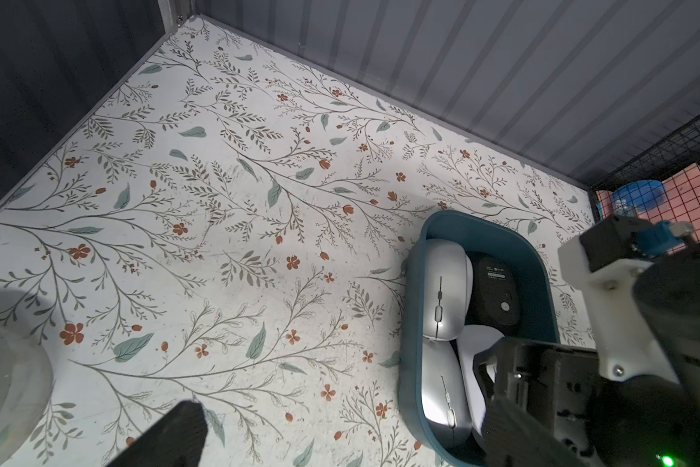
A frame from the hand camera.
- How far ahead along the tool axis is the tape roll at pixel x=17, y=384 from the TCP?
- 86mm
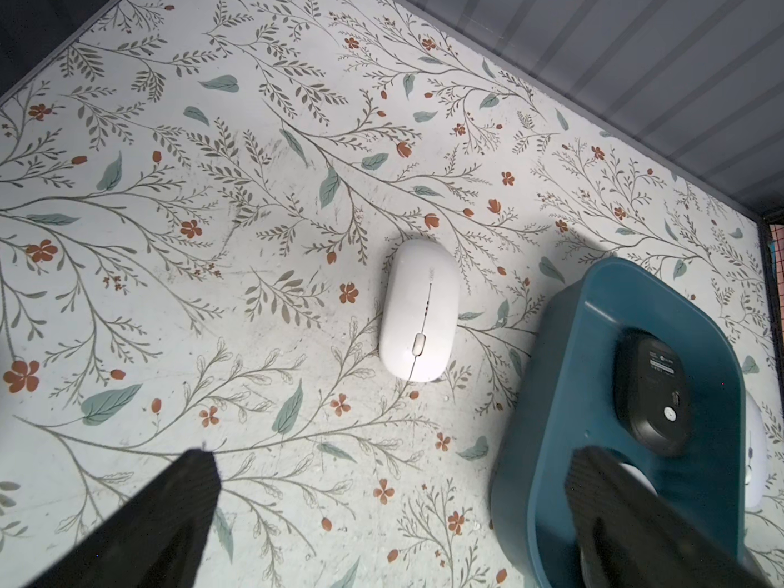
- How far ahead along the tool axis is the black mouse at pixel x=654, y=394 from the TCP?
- 169mm
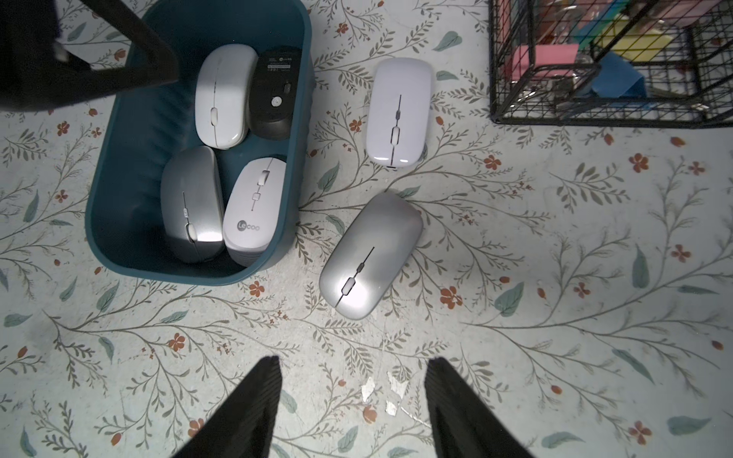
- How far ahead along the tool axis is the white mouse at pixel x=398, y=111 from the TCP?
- 197mm
